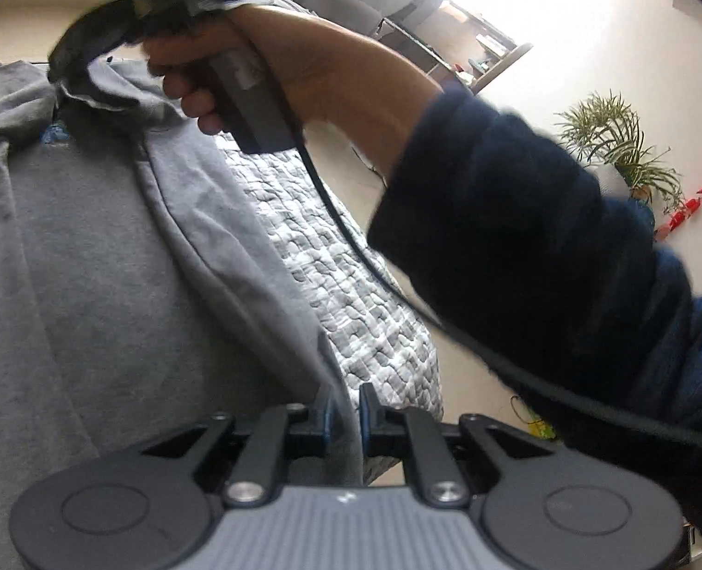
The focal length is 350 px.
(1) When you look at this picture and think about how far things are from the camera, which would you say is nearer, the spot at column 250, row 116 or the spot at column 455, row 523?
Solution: the spot at column 455, row 523
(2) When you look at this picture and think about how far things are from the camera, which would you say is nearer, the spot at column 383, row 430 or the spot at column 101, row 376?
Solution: the spot at column 383, row 430
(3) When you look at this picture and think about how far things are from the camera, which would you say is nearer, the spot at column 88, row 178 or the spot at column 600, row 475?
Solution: the spot at column 600, row 475
